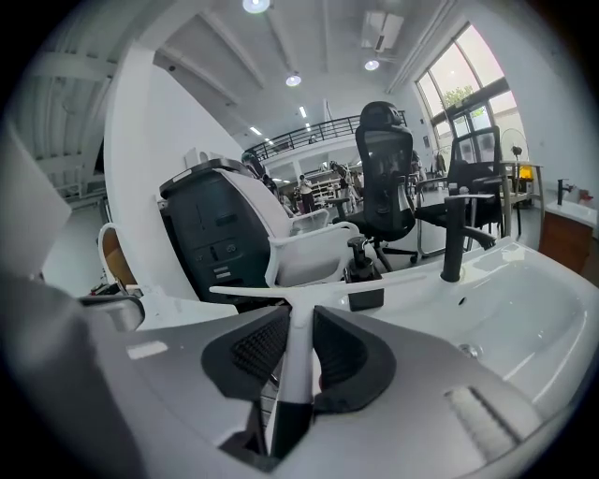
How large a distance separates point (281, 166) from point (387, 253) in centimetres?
553.2

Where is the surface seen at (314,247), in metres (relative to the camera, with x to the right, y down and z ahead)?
(0.058, 0.052, 0.677)

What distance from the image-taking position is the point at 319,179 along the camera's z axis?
525.2 centimetres

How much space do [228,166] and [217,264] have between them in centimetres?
55.1

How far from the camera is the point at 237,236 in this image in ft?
2.353

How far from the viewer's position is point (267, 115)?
4.375 m

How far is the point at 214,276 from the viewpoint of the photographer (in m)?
0.746

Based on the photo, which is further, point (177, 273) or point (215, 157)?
point (215, 157)

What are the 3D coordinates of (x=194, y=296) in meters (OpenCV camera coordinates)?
(-0.688, 0.380, 0.730)

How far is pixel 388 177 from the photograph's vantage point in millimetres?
709

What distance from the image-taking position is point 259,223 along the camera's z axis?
0.813 metres

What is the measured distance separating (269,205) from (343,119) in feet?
19.528

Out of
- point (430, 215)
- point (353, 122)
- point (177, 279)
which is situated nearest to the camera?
point (177, 279)

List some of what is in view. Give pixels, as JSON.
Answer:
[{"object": "squeegee", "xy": [298, 304]}]

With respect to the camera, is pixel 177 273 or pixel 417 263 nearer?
pixel 177 273

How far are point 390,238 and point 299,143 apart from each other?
5717 millimetres

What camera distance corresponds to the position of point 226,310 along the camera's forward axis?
0.300 metres

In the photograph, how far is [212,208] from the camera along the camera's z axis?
665mm
